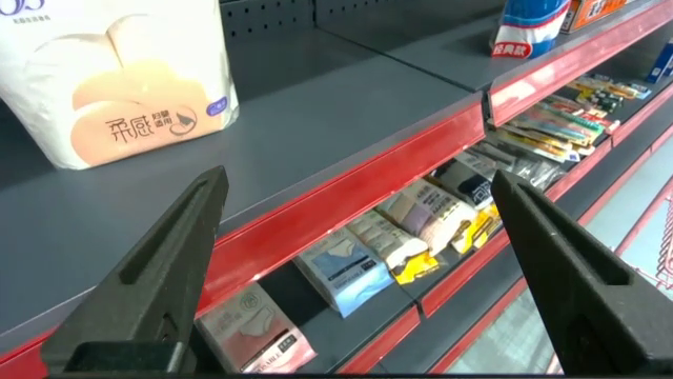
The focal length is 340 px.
**How much more distant than the surface at (83,214) is the surface at (431,188)? Answer in metres. Number only.**
0.511

**Please compute the straight-line distance between the surface at (525,164) and the surface at (83,214). Answer in metres. Number only.**
0.895

**Say the depth of the surface at (347,90). Answer in metres. Number only.**
0.376

**what is distance of the surface at (181,30) to the camera
Answer in metres. Number only.**
0.250

**What's the distance to the surface at (156,98) from the camera position? Answer in metres. Number only.**
0.272

**What depth would a depth sensor at the camera report for the surface at (525,164)? Answer in metres. Number only.**
0.854

**What is the distance between the camera and the surface at (328,258)? Answer in metres. Number only.**
0.673

